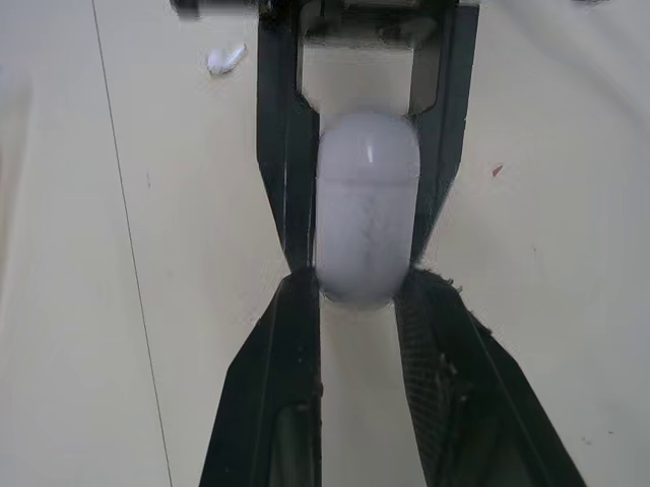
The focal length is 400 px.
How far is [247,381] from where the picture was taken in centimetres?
6.3

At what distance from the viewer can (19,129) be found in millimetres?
358

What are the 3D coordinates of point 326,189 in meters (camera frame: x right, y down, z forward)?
(0.000, -0.011, 0.082)

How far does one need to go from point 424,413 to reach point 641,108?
0.20 meters

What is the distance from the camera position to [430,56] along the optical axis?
0.10 meters

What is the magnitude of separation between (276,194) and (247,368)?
0.158ft

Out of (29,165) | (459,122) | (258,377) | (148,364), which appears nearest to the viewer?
(258,377)

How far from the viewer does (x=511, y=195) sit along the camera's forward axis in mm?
189

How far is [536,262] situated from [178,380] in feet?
0.65

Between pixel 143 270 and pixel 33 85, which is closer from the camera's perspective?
pixel 143 270

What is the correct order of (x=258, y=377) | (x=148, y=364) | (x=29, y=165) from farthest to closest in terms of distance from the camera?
(x=29, y=165) > (x=148, y=364) > (x=258, y=377)

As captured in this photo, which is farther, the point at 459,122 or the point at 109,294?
the point at 109,294

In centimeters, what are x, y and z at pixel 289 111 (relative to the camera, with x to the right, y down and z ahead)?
(-0.9, -3.3, 9.8)

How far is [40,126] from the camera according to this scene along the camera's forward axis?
349mm

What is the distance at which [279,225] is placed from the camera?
0.334 ft

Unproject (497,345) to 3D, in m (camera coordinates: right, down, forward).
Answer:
(0.030, 0.017, 0.069)

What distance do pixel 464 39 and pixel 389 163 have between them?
1.66 inches

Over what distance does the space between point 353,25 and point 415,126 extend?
31 mm

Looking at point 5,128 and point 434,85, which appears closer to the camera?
point 434,85

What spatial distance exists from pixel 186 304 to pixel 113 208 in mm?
106

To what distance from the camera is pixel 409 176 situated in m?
0.08

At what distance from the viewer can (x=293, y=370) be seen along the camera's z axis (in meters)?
0.06

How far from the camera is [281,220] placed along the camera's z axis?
101 millimetres
